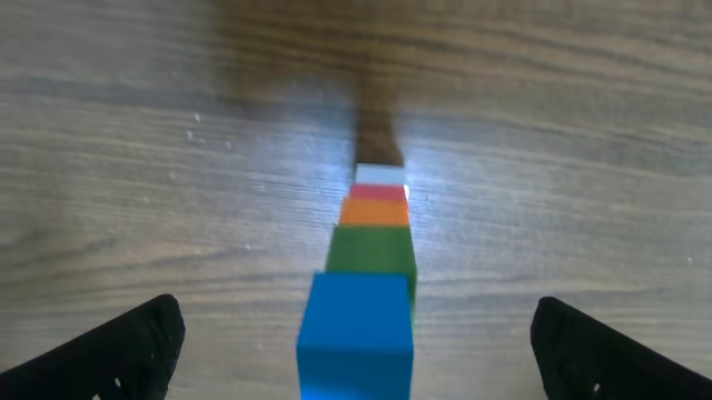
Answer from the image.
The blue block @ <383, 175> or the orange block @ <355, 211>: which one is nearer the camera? orange block
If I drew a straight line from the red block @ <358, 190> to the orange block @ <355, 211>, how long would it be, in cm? 2.6
